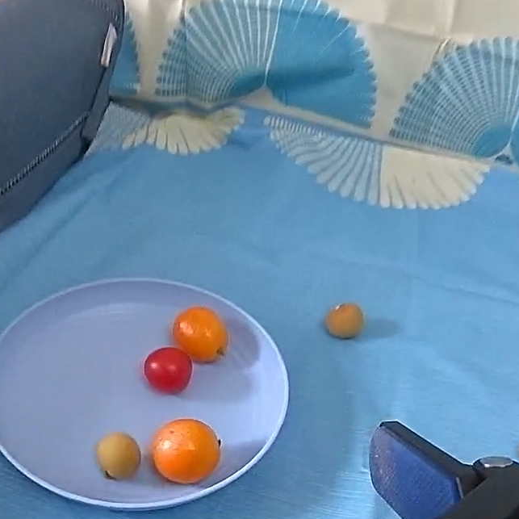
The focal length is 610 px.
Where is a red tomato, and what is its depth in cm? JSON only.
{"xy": [168, 369], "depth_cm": 38.2}
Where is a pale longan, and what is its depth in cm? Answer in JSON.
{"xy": [117, 454], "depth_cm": 32.8}
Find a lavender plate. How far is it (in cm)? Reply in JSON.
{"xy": [59, 379], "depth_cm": 39.0}
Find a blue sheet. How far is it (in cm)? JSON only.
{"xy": [390, 266], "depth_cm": 50.2}
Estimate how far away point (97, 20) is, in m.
0.668
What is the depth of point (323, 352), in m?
0.428
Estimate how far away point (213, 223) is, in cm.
54.9
